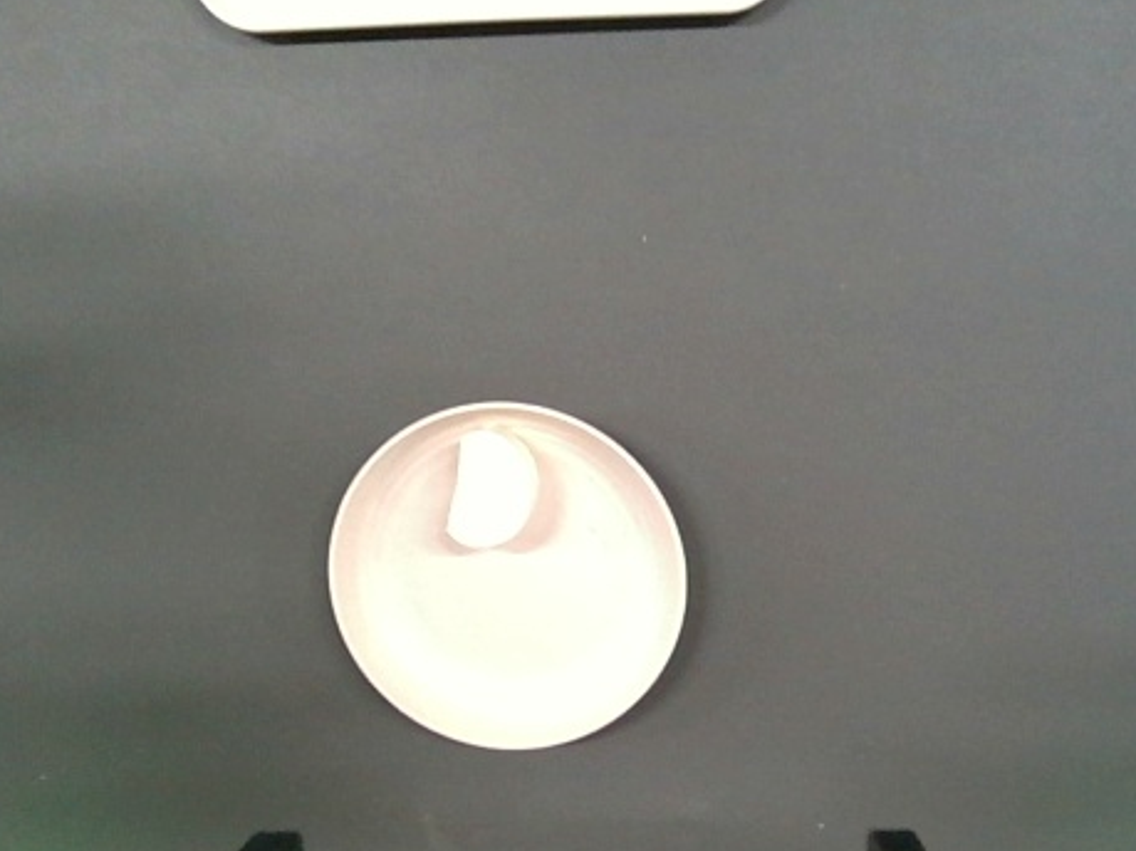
Locate a plate with one point. (Use 'N/A' if it's out of view.)
x=553, y=649
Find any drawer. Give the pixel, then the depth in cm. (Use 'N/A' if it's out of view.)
N/A
